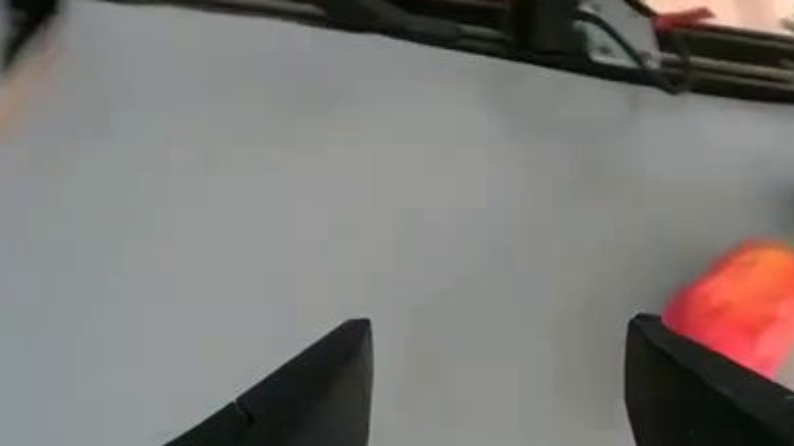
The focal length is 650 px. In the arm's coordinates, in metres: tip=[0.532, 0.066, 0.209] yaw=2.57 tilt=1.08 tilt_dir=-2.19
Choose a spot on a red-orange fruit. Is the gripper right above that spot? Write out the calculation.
Red-orange fruit: pixel (743, 304)
Where the gripper would land: below the image
Gap right in the image ~ 0.144 m
Gap up in the image ~ 0.124 m
Image right, in the arm's axes = (cos(yaw), sin(yaw)) = (cos(2.57), sin(2.57)) = (-0.841, 0.541)
Image up, in the arm's axes = (-sin(yaw), cos(yaw)) = (-0.541, -0.841)
Move = gap right * image right + gap up * image up = 0.144 * (-0.841, 0.541) + 0.124 * (-0.541, -0.841) = (-0.188, -0.026) m
New position = tip + move = (0.532, 0.066) + (-0.188, -0.026) = (0.344, 0.040) m
Length of the move = sqrt((-0.188)**2 + (-0.026)**2) = 0.190 m
Lined up (within 0.02 m)? 0.190 >= 0.02, so no
